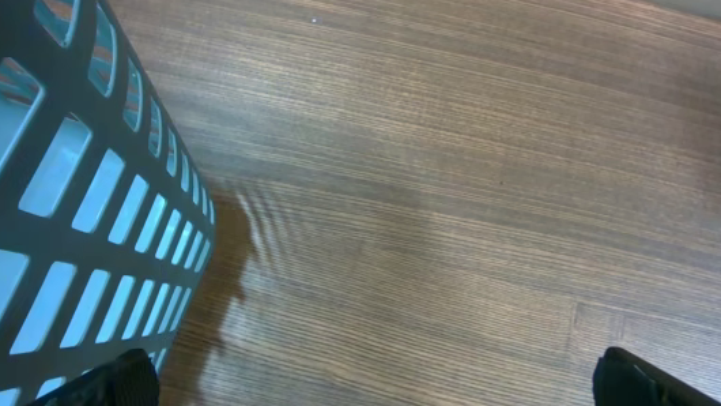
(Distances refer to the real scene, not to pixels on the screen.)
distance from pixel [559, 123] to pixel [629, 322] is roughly 16.3 cm
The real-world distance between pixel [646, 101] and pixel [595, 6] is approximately 10.0 cm.
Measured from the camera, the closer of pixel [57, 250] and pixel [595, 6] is pixel [57, 250].
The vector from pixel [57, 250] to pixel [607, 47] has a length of 42.0 cm.
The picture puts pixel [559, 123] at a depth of 35.7 cm.
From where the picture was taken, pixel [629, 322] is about 31.3 cm away.
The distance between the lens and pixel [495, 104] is 36.1 cm.
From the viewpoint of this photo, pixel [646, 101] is 36.5 cm away.
